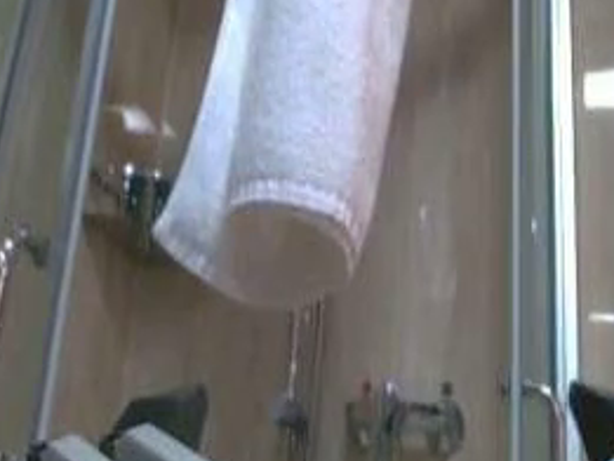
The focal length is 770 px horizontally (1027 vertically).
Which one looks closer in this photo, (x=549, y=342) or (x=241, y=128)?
(x=241, y=128)

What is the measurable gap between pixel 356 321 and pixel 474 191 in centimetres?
28.1

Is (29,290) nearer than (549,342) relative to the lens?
Yes

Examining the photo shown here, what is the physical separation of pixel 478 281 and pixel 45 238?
0.868 meters

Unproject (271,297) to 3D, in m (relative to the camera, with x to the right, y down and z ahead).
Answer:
(-0.027, 0.039, 0.624)

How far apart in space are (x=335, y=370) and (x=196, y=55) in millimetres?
636

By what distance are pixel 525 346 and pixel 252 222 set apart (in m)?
0.443

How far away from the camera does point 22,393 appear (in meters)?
0.639

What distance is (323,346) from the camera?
1.414m

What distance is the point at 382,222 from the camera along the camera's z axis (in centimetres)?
143.1

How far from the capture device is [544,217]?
954 mm

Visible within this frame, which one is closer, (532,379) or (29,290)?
(29,290)

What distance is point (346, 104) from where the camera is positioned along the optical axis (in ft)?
1.824

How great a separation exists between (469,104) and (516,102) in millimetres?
451

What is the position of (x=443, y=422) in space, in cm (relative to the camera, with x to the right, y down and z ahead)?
(23.1, 23.9, 129.7)

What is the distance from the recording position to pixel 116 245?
1.507 metres

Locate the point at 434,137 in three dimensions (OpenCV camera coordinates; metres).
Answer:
(0.246, -0.136, 1.461)

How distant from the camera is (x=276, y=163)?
0.552m

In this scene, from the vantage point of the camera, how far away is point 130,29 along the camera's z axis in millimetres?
1561

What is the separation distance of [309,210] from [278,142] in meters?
0.047

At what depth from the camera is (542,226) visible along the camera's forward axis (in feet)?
3.111
